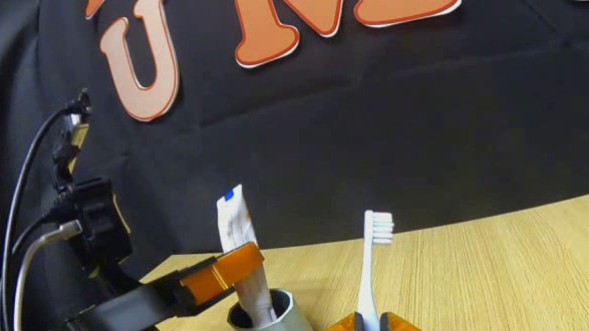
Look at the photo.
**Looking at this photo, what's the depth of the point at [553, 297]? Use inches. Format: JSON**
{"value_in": 9.2}

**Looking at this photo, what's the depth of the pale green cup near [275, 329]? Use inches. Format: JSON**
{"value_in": 9.9}

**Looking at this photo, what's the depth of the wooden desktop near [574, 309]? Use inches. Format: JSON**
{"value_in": 7.9}

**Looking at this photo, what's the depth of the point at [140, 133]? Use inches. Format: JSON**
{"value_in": 27.4}

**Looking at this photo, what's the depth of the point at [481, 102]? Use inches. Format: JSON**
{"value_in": 15.4}

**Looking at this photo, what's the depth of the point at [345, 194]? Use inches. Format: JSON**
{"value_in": 21.4}

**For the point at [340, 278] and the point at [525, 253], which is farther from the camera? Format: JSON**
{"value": "point at [340, 278]"}

